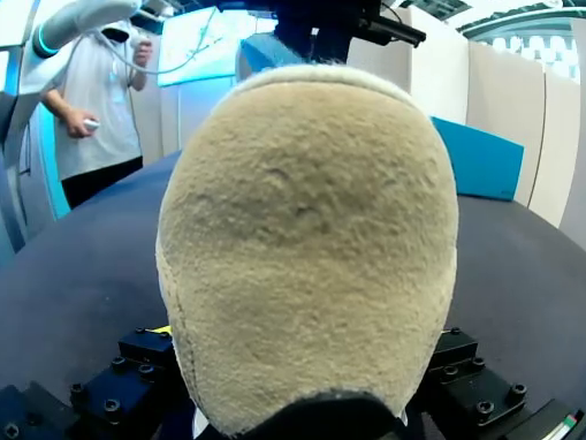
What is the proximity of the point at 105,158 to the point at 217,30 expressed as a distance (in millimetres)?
1382

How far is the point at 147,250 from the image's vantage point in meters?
0.20

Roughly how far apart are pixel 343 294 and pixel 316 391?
0.074ft

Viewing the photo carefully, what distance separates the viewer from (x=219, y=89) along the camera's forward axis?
1649 millimetres

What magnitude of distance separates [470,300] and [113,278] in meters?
0.30

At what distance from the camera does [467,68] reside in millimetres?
1430

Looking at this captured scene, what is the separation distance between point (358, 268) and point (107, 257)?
247mm

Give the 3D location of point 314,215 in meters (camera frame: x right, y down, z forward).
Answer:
(0.004, -0.001, 0.045)

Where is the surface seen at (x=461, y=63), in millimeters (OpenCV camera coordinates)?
(1431, -1377, 1392)

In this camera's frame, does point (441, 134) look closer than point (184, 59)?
Yes

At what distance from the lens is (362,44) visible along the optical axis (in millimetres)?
1438

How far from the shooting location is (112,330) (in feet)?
0.38

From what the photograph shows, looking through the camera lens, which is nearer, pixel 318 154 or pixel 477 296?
pixel 318 154

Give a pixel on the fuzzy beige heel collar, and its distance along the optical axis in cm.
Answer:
[306,236], 4.6 cm

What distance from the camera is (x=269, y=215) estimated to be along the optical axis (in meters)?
0.05

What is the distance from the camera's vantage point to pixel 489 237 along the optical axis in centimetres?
24.5

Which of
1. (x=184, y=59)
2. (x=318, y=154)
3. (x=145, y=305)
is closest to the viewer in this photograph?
(x=318, y=154)

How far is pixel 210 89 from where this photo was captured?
164.4cm
